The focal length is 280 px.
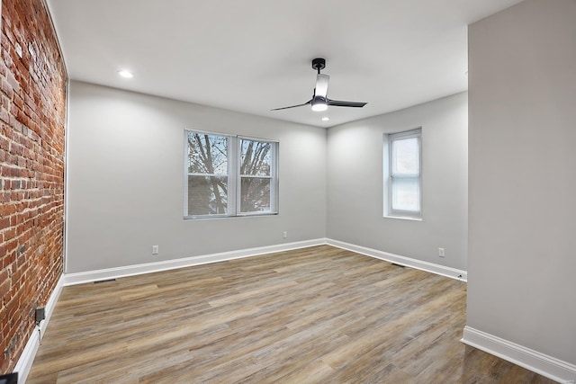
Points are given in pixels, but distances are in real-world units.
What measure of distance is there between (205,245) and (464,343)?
12.0 feet

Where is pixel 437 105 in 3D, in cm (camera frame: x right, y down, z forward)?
(223, -128, 417)

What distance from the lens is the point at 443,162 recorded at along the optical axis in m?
4.13

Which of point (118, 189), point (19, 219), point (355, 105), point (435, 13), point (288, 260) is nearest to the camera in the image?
point (19, 219)

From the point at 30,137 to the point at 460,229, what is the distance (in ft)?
15.6

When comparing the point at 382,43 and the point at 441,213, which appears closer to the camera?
the point at 382,43

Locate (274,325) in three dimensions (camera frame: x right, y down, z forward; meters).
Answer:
(-0.12, 1.22, 2.58)

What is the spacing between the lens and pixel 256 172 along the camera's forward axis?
5266mm

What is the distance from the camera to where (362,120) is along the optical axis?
5.35 meters

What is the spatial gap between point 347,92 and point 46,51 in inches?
128

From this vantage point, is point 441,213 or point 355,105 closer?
point 355,105

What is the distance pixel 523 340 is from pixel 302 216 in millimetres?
4082

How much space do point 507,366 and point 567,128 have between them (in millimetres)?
1675

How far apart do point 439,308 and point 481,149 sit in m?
1.72

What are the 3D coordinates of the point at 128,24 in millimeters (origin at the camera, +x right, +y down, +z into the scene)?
(-1343, -1407, 2361)

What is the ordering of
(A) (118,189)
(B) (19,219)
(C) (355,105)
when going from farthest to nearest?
(A) (118,189) → (C) (355,105) → (B) (19,219)

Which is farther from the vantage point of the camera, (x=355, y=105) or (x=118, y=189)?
(x=118, y=189)

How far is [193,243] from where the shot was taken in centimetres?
449

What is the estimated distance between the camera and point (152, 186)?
4.16 metres

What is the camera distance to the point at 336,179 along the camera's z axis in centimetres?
590

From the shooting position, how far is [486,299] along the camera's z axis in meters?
2.19

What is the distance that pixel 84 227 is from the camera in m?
3.67

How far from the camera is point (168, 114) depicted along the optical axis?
426 centimetres
